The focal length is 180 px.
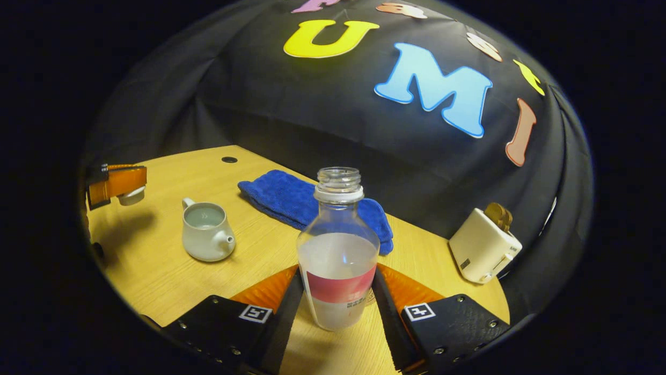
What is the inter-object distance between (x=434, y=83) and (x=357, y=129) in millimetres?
305

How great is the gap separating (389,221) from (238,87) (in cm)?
84.5

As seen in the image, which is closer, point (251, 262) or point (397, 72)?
point (251, 262)

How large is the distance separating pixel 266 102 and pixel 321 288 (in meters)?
0.660

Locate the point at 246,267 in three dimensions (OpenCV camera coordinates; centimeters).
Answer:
(-12.6, 12.8, 19.9)

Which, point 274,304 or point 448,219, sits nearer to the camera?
point 274,304

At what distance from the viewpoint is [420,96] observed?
382 mm

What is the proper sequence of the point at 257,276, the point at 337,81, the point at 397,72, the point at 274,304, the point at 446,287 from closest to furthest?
the point at 274,304 → the point at 257,276 → the point at 446,287 → the point at 397,72 → the point at 337,81

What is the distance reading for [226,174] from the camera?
452 millimetres

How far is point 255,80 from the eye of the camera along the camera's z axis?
51.2 cm

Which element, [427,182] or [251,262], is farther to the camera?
[427,182]

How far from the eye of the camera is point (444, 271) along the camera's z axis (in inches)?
11.65

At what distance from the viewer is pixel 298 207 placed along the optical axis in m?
0.349

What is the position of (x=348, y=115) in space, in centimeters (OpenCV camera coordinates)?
(4.4, -24.2, 47.1)

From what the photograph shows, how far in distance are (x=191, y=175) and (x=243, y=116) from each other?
36.3cm

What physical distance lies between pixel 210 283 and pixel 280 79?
0.678 meters

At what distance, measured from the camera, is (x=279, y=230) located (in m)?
0.305

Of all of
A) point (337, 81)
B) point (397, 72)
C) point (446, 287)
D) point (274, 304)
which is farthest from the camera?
point (337, 81)

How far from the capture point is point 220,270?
0.570 ft

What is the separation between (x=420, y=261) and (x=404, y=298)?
314 millimetres

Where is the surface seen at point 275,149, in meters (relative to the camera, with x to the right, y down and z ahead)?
(-0.210, -0.158, 0.591)

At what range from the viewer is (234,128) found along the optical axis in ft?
2.063

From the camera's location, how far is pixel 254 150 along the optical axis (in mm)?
627
